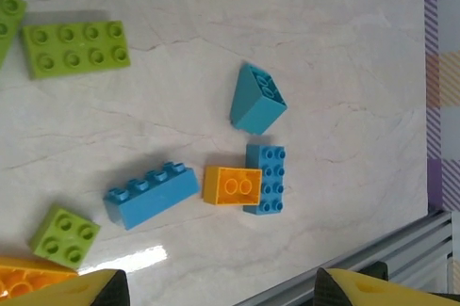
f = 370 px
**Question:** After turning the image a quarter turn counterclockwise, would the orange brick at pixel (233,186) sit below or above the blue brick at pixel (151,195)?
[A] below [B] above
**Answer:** [B] above

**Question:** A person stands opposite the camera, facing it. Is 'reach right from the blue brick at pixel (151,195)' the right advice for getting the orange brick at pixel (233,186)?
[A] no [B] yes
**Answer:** [A] no

